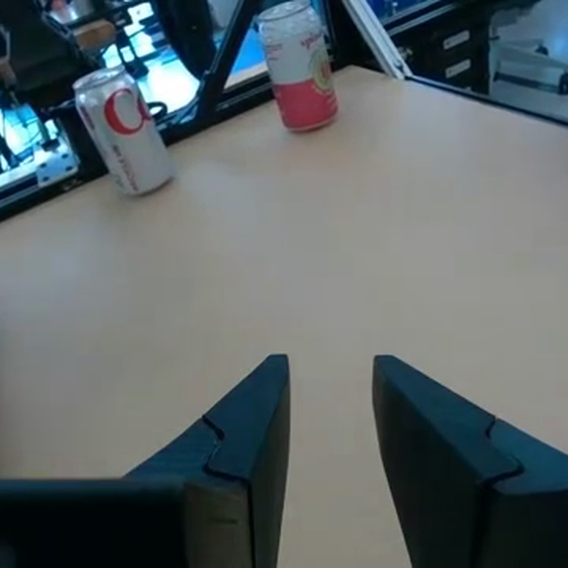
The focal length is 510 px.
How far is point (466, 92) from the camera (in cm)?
57.5
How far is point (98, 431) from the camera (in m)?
0.328
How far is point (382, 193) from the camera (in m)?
0.456
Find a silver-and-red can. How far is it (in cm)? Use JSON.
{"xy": [117, 119], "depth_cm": 50.5}
